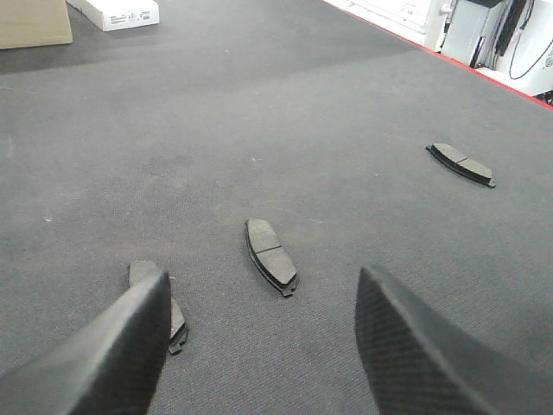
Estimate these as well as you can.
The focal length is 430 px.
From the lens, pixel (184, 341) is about 38.9 centimetres away.
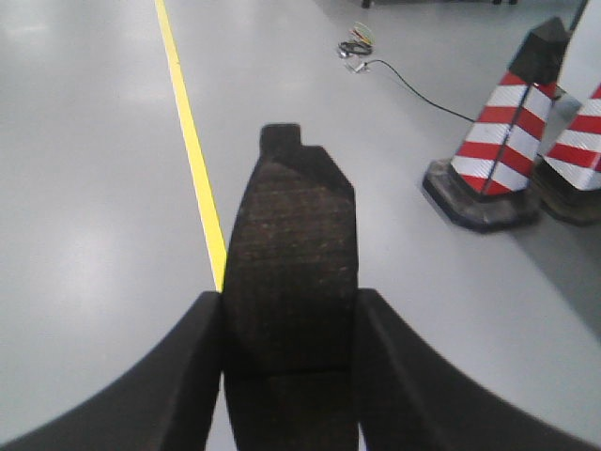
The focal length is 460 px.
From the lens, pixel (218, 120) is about 204.8 centimetres away.
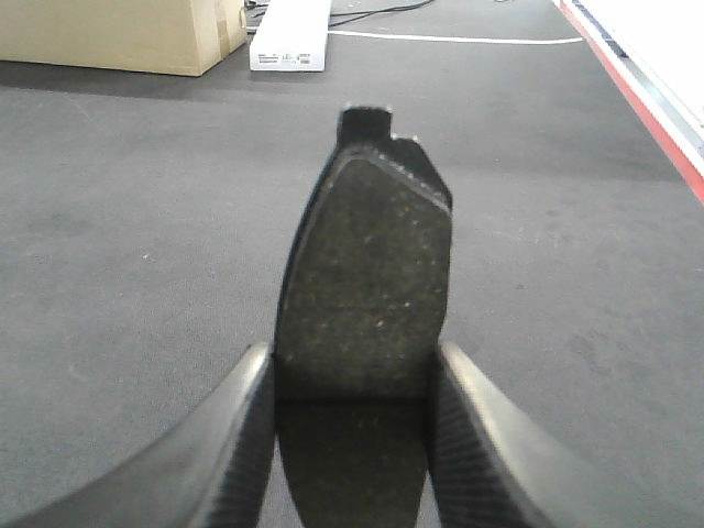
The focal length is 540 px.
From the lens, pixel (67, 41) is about 100.4 centimetres away.
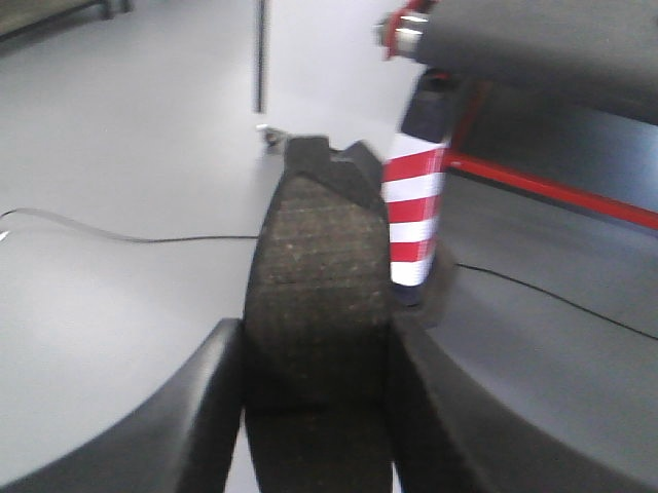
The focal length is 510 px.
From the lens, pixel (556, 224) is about 180.5 centimetres away.
